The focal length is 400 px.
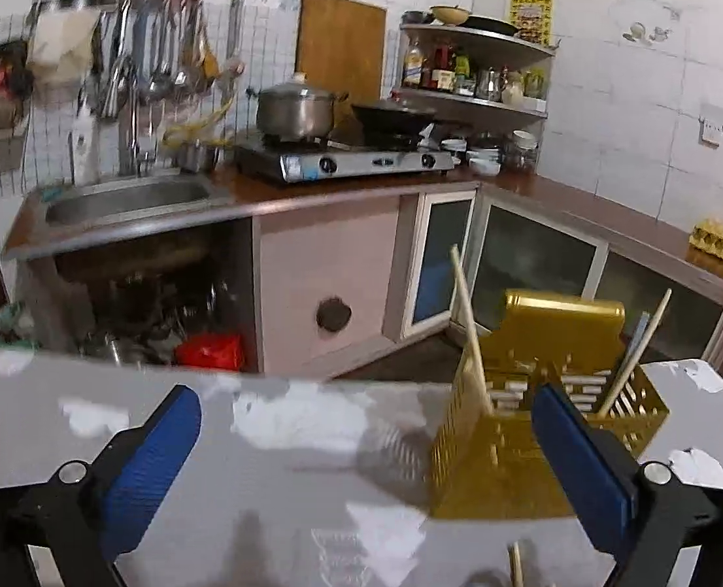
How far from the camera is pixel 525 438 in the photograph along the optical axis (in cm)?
22.5

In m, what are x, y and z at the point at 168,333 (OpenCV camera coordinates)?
(-0.707, 0.150, 1.361)

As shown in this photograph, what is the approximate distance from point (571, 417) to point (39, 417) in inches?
16.57

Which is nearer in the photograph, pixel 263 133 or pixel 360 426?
pixel 360 426

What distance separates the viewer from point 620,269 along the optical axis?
112.4 centimetres

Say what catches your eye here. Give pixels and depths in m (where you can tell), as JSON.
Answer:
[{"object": "lidded pot", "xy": [295, 112], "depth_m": 1.084}, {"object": "caddy", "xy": [534, 435]}]

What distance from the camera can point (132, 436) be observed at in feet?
0.257

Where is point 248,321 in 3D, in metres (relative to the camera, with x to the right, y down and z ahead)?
(-0.322, 0.082, 1.126)

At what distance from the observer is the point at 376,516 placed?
10.91 inches

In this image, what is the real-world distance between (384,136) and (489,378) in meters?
1.244

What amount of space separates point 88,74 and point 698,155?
226.8 centimetres

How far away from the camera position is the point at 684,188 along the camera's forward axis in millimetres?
1254

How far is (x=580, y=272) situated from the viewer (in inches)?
48.73

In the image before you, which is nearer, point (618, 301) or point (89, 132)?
point (89, 132)

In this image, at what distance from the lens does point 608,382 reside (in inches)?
11.45

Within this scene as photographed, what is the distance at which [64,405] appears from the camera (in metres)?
0.307

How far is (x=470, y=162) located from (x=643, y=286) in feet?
2.895

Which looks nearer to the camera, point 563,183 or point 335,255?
point 335,255
